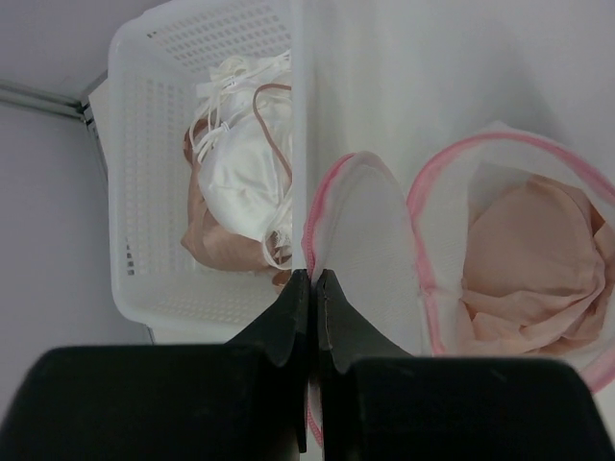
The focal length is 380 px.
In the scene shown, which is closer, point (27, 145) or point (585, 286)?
point (585, 286)

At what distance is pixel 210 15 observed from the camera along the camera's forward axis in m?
0.393

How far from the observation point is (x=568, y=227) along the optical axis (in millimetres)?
259

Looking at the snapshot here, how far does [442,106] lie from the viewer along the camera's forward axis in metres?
0.370

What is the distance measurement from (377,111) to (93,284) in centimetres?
51.6

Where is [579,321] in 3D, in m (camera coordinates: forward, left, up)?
(0.248, -0.179, -0.060)

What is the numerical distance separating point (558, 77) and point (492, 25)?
7.8cm

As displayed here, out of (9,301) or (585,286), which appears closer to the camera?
(585,286)

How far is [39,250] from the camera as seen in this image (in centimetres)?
55.6

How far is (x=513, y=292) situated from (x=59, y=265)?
0.613m

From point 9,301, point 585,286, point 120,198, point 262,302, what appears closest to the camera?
point 585,286

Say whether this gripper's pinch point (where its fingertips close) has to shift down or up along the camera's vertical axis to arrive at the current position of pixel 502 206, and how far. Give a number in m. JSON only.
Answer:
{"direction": "up", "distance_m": 0.038}

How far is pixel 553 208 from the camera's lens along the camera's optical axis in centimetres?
26.6

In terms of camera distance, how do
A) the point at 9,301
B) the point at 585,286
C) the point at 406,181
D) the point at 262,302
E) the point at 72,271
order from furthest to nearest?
the point at 72,271 > the point at 9,301 > the point at 262,302 > the point at 406,181 > the point at 585,286

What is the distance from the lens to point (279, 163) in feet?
1.195

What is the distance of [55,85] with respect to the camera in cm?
62.5

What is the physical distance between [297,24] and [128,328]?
0.540m

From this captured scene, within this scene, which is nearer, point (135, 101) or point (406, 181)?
point (406, 181)

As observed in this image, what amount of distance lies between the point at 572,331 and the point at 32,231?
0.673m

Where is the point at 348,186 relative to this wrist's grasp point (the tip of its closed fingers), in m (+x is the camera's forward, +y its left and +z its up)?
(0.021, -0.015, 0.039)

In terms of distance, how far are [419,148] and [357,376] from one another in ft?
1.228

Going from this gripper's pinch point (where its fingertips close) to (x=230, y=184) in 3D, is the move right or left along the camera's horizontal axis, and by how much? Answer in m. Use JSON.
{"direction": "left", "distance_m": 0.081}

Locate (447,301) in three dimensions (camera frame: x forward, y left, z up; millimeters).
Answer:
(279, -101, -52)

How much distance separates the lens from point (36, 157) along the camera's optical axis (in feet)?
1.974

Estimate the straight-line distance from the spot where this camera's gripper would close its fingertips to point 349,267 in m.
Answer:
0.029

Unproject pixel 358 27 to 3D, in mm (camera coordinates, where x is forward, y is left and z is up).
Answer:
(410, -51, 224)

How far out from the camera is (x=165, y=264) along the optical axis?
0.493 m
